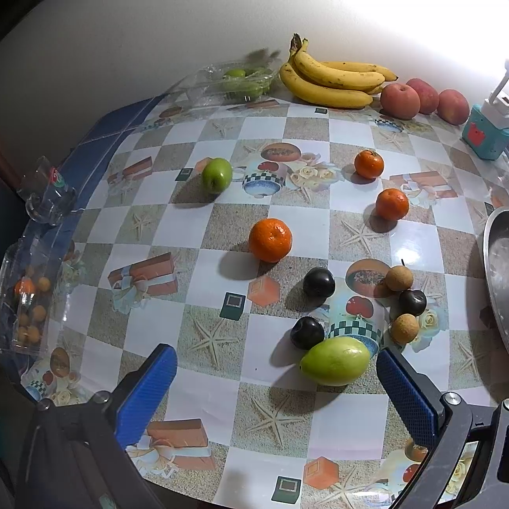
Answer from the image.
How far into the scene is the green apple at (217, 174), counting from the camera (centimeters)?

24.5

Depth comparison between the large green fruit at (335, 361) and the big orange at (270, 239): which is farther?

big orange

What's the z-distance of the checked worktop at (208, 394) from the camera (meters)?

0.190

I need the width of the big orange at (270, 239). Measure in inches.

1.6

